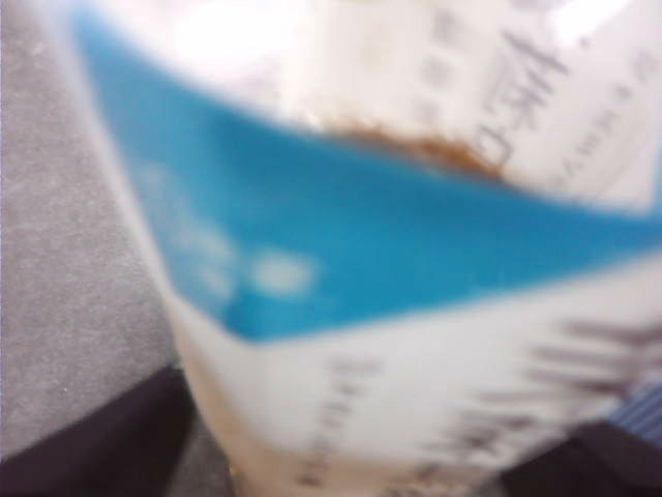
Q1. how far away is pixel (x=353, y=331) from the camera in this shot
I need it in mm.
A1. Approximately 72 millimeters.

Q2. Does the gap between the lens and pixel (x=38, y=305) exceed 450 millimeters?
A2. Nope.

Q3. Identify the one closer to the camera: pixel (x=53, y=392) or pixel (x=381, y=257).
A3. Pixel (x=381, y=257).

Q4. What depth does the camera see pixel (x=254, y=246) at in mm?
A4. Approximately 80 millimeters.

